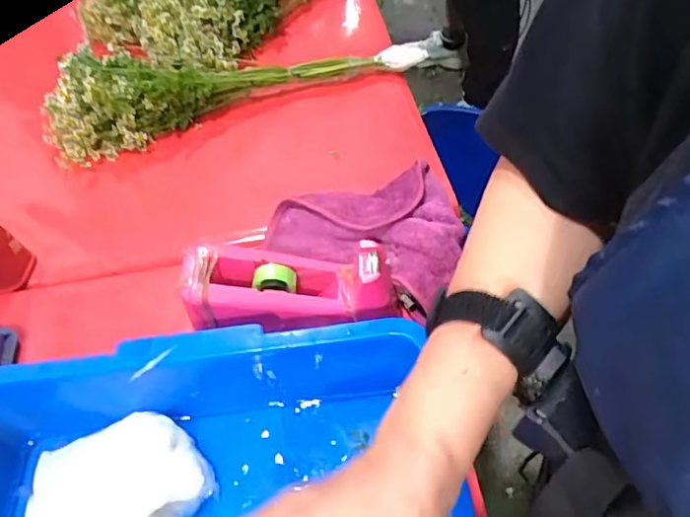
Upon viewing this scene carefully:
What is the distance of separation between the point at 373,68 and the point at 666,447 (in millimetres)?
776

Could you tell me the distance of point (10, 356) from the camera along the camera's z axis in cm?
60.4

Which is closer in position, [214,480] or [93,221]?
[214,480]

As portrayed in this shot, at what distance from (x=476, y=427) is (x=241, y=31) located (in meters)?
0.80

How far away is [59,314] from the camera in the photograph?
0.62 meters

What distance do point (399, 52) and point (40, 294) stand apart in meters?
0.61

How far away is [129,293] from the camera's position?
0.61m

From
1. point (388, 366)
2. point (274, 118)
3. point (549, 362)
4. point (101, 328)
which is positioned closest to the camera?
point (549, 362)

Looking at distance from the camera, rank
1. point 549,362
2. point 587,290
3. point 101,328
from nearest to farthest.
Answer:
point 587,290, point 549,362, point 101,328

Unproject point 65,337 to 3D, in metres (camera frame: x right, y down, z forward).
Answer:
(-0.298, 0.085, 0.597)

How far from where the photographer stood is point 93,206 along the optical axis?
0.78 m

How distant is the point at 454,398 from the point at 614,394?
0.315ft

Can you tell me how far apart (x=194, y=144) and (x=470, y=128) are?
862 millimetres

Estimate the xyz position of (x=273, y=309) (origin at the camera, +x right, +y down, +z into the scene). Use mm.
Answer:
(-66, 47, 514)

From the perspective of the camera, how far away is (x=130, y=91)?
0.77m

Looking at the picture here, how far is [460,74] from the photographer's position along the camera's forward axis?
8.503 ft

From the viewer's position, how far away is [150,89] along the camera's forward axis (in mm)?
767

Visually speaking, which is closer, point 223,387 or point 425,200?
point 223,387

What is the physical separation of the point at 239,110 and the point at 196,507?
572 millimetres

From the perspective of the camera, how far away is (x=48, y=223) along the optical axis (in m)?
0.79

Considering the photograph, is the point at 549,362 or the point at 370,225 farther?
the point at 370,225

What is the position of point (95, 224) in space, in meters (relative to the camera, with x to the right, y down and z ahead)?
(-0.346, -0.047, 0.774)

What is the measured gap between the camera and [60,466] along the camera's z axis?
473 mm
